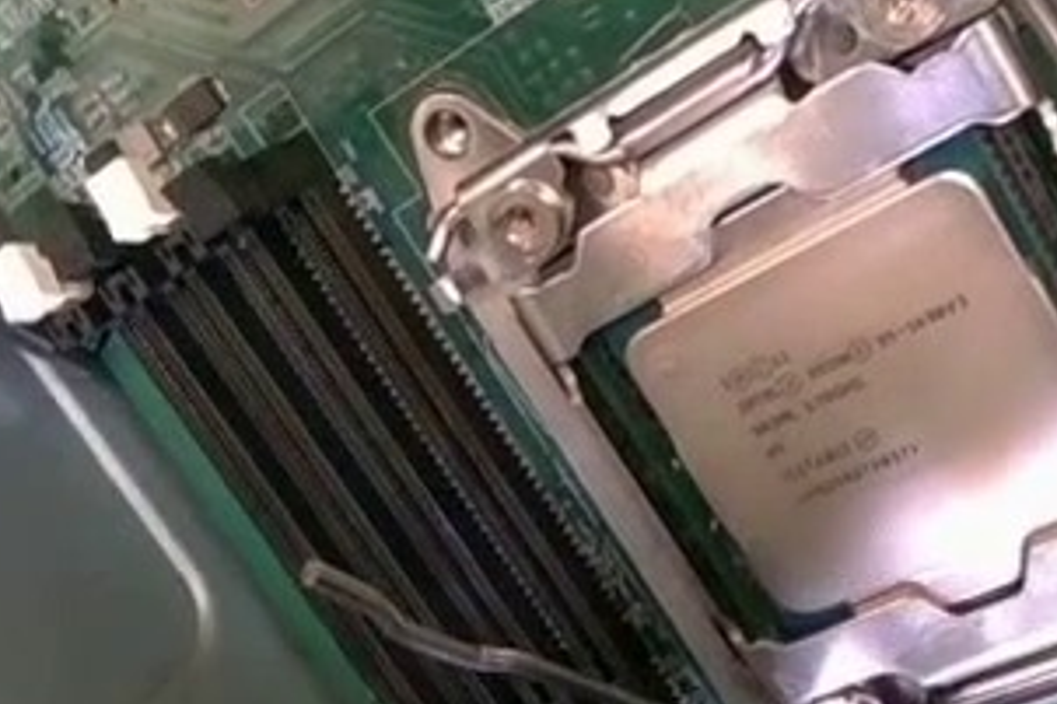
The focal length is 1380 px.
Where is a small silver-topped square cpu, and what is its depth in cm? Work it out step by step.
Location: (869, 387)
Endpoints: (781, 240), (994, 591)
Size in pixels = sqrt((994 - 781)**2 + (591 - 240)**2) = 411 px
Physical size ~ 4.5 cm
Depth = focal length * physical size / size in pixels = 1380 * 4.5 / 411 = 15.1 cm
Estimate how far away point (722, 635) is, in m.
0.169
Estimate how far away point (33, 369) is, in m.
0.179
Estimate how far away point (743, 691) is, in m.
0.173
